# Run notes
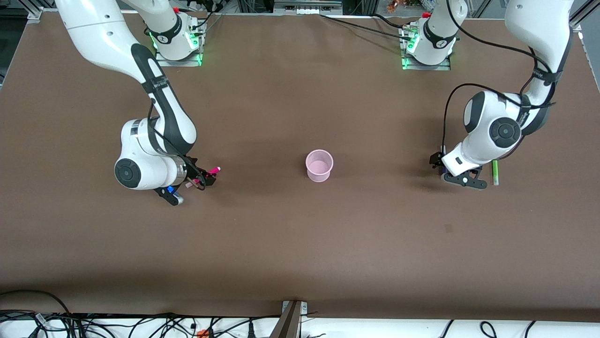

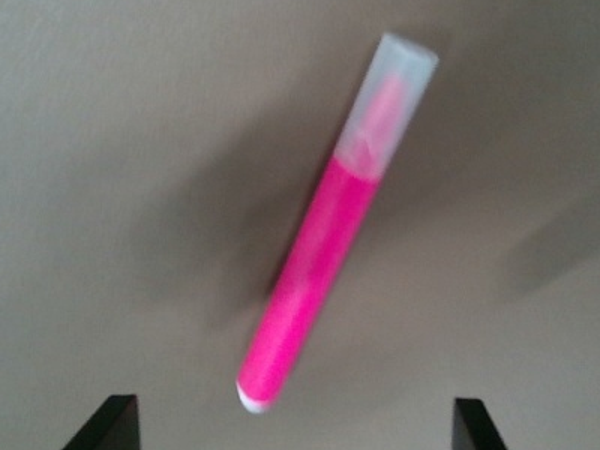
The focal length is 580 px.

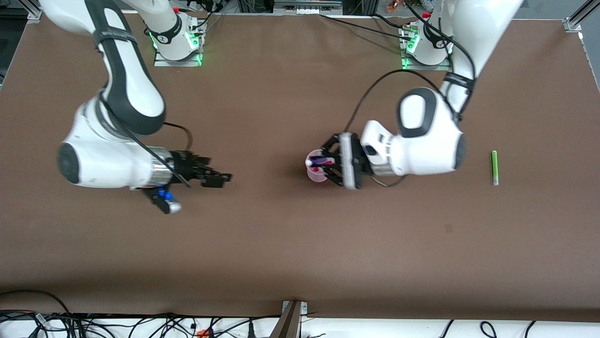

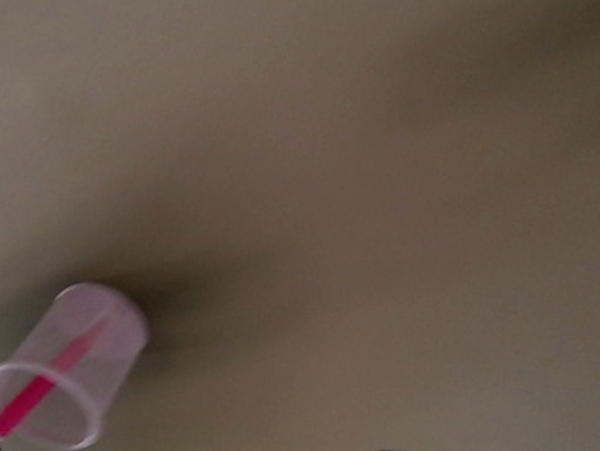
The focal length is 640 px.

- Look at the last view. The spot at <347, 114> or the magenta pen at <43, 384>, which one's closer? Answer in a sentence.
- Comparing how far the magenta pen at <43, 384> and the spot at <347, 114> are from the camera, the nearer is the spot at <347, 114>.
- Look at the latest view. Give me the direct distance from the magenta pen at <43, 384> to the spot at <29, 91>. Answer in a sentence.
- A string stretched from the magenta pen at <43, 384> to the spot at <29, 91> would measure 207 millimeters.
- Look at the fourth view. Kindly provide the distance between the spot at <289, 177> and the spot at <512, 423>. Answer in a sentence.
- Taking depth into account, the spot at <289, 177> and the spot at <512, 423> are 249 millimeters apart.
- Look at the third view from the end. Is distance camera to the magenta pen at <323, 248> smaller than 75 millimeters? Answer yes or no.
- No.
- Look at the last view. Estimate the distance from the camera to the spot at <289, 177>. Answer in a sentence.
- The distance between the camera and the spot at <289, 177> comes out to 406 millimeters.
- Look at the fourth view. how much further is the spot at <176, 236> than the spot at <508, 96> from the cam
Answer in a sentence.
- Measured from the camera, the spot at <176, 236> sits behind the spot at <508, 96> by 100 millimeters.
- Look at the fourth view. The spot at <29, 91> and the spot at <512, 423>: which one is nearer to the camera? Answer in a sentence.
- Between the spot at <29, 91> and the spot at <512, 423>, the one that comes first in depth is the spot at <29, 91>.
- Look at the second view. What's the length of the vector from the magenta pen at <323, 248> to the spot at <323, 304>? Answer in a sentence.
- From the magenta pen at <323, 248> to the spot at <323, 304> it is 27 millimeters.
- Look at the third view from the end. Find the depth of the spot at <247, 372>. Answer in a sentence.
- The picture puts the spot at <247, 372> at a depth of 205 millimeters.
